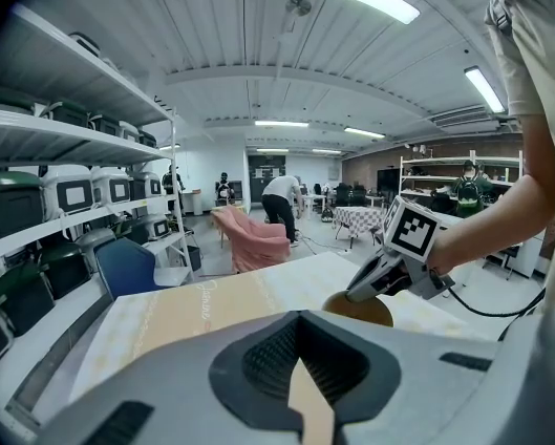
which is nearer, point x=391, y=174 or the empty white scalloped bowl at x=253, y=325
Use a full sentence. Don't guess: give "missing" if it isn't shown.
missing

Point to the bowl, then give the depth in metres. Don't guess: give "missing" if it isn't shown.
x=362, y=310, 0.23 metres

